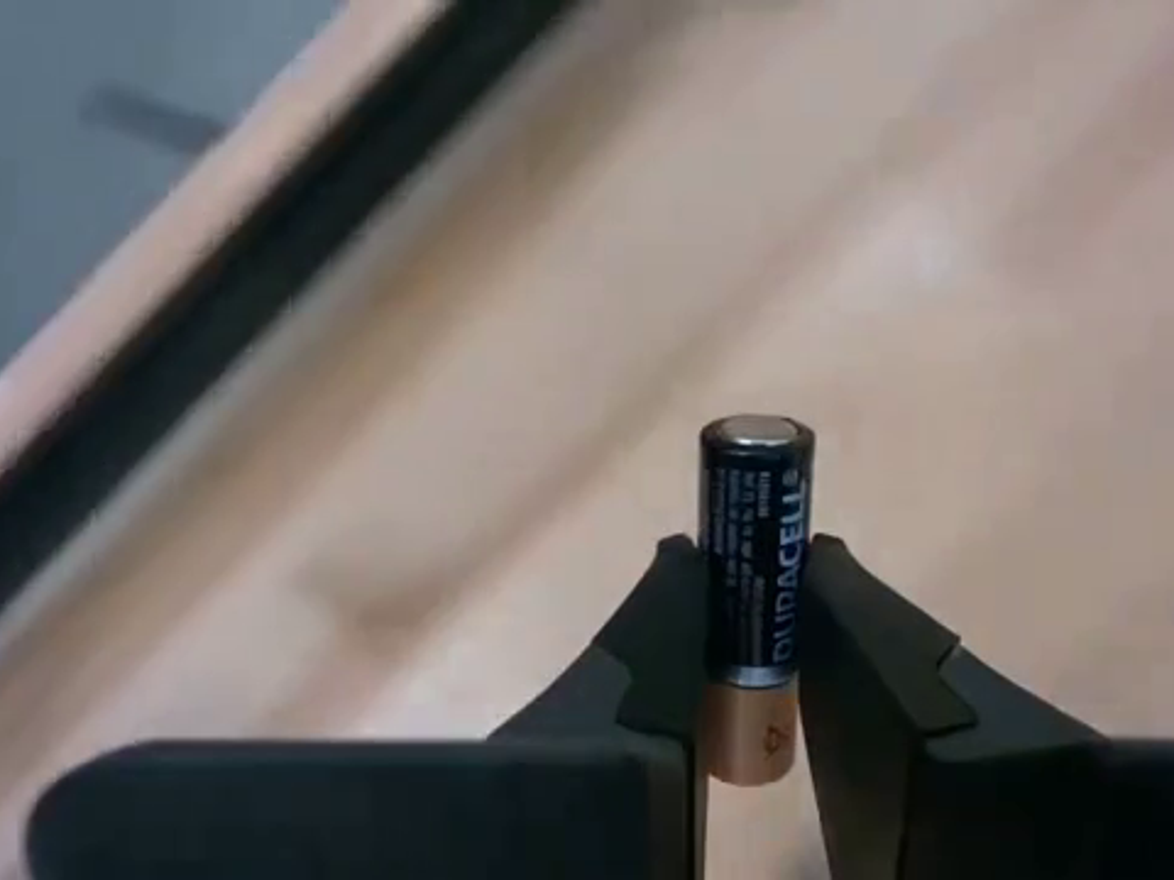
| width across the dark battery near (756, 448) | 1.2 centimetres |
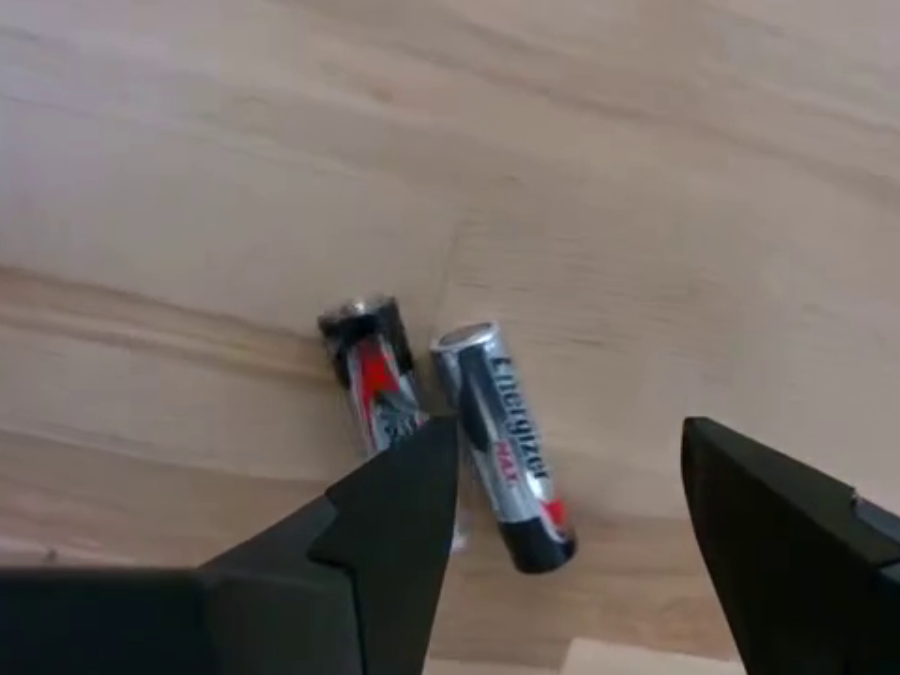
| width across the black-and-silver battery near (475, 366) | 1.3 centimetres |
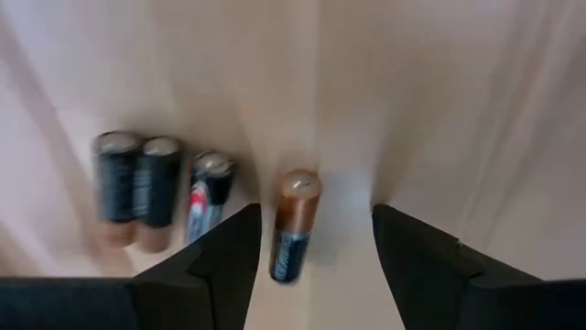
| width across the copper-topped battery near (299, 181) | 1.3 centimetres |
